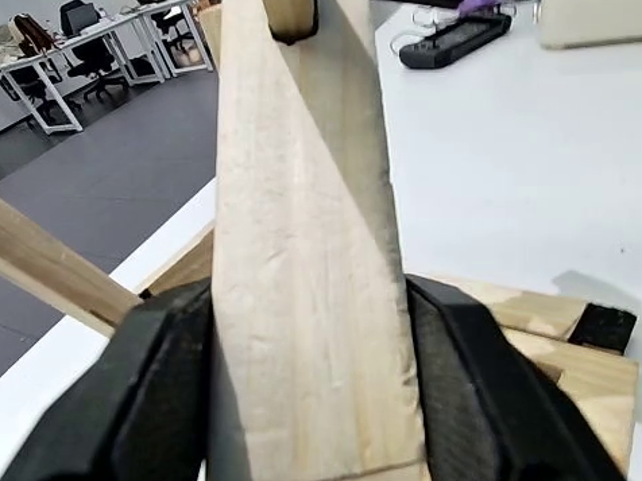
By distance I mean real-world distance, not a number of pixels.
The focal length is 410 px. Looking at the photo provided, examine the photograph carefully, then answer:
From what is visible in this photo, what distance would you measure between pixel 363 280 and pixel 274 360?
0.076ft

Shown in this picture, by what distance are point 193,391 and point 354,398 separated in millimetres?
28

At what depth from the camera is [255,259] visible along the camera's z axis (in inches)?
3.29

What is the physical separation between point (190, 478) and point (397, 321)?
4.5 centimetres

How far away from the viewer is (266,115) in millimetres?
95

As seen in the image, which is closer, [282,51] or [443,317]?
[443,317]

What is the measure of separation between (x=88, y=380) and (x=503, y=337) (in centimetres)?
6.2

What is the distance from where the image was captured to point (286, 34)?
0.323ft

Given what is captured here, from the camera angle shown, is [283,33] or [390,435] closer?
[390,435]

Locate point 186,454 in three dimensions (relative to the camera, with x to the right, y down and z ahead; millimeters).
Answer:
(-22, 36, 66)

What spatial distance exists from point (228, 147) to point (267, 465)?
2.59 inches

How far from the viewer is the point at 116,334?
0.215 ft

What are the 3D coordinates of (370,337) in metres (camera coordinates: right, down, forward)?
(0.009, 0.019, 0.076)

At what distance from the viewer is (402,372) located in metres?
0.073

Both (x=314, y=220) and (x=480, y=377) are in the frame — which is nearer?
(x=480, y=377)

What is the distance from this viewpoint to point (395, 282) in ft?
0.263

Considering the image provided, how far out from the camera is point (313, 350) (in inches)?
2.99

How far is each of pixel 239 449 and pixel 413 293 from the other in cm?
4.4

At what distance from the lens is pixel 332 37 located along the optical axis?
10.0cm

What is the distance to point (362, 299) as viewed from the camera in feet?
0.259

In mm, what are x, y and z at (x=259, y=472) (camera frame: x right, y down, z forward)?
(-11, 41, 69)
